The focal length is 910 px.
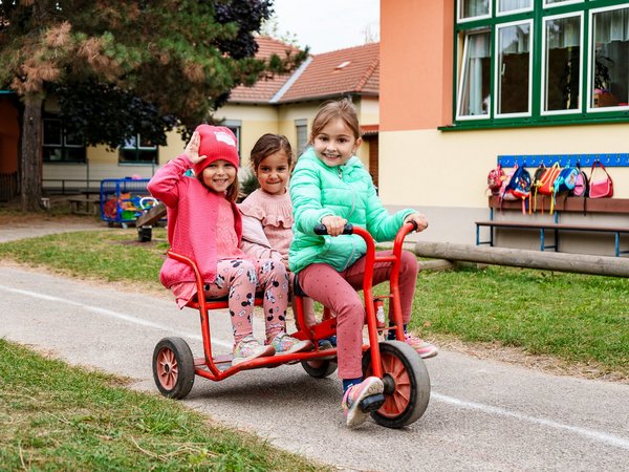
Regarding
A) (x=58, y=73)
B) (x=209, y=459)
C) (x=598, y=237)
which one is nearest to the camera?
(x=209, y=459)

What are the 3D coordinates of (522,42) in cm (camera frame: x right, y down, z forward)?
(329, -306, 1443)

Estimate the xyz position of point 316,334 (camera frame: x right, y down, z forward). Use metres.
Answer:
(0.01, 0.57, 5.34)

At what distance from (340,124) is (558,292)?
5.13 m

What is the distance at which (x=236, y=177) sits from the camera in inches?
224

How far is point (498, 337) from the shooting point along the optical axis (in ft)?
23.7

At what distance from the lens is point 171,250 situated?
5.57 m

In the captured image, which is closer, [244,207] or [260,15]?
[244,207]

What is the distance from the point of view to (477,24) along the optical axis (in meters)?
14.9

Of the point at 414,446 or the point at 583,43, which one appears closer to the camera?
the point at 414,446

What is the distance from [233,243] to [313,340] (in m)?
0.80

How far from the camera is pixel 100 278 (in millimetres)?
11461

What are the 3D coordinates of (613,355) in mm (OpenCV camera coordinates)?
(2124, 844, 6480)

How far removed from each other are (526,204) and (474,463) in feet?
33.9

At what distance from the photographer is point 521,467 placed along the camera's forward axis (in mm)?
4133

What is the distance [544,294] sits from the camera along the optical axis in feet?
30.7

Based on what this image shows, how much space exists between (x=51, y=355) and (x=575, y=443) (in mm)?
3801

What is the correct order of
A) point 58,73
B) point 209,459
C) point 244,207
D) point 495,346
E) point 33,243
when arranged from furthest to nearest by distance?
1. point 58,73
2. point 33,243
3. point 495,346
4. point 244,207
5. point 209,459

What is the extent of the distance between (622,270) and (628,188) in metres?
3.92

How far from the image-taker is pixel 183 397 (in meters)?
5.36

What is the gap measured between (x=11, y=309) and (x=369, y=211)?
15.8 feet

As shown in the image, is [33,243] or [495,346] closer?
[495,346]

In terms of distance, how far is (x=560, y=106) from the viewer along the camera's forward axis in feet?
45.4
